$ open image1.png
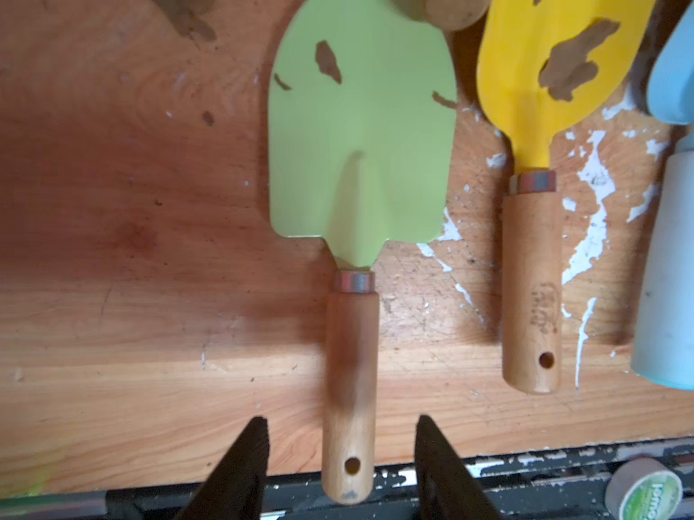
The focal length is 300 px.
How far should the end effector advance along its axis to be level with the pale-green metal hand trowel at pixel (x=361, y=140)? 7 centimetres
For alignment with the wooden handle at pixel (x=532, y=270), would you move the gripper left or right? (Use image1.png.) Right
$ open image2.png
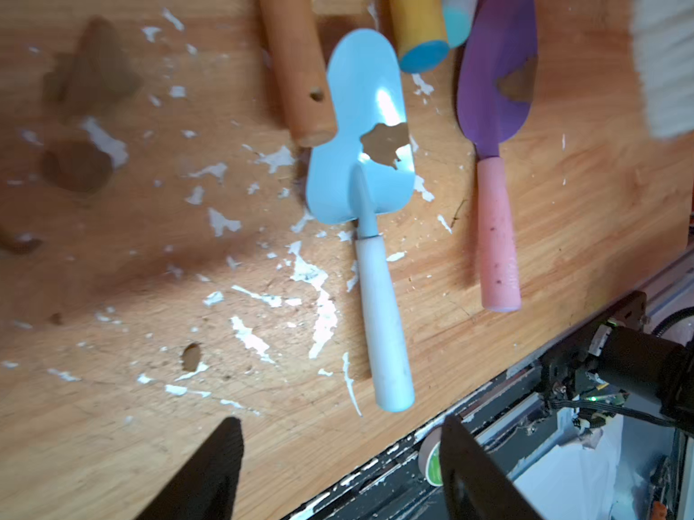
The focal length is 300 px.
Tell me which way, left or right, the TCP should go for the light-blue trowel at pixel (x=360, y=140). Right
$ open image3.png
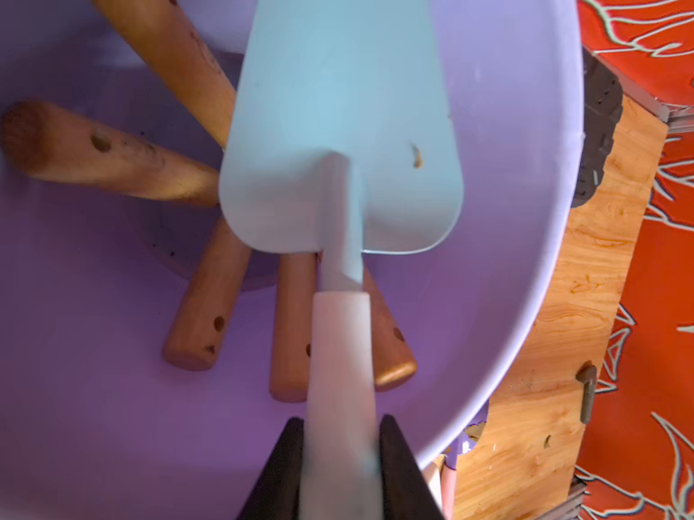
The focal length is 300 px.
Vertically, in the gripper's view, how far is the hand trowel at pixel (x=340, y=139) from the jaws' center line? Up 8 centimetres
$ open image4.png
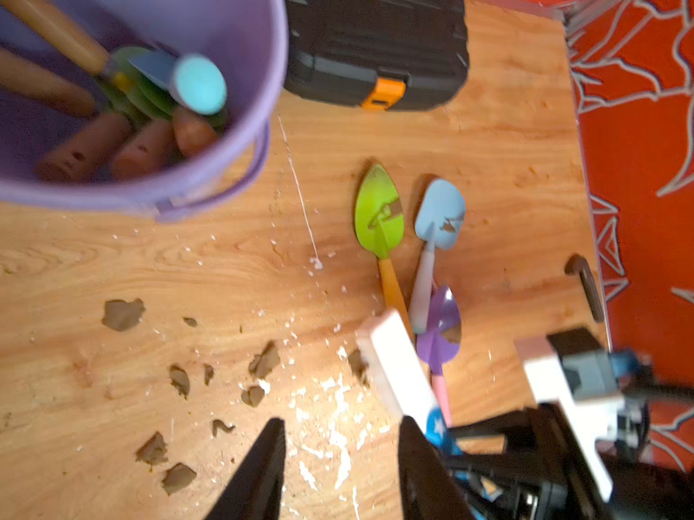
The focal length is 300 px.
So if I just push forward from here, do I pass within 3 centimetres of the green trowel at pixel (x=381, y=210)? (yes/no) No
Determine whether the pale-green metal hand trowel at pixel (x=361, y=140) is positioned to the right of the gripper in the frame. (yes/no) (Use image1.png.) Yes
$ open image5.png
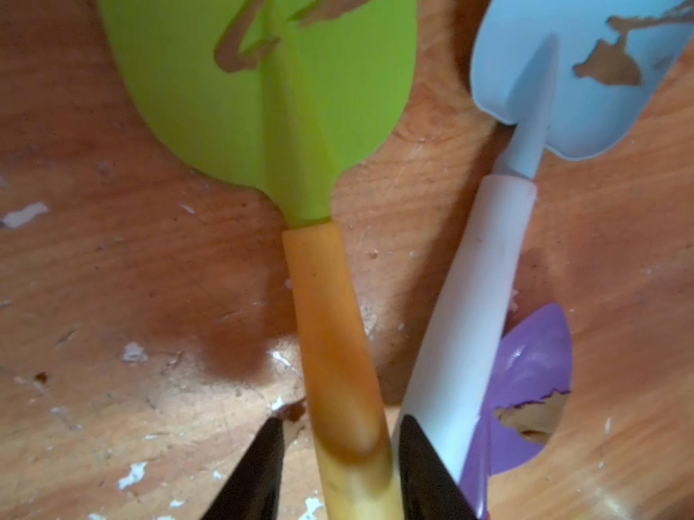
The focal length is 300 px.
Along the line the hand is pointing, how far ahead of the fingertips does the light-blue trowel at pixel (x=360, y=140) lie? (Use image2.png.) 12 centimetres
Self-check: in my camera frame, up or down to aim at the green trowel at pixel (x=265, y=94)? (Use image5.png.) Up
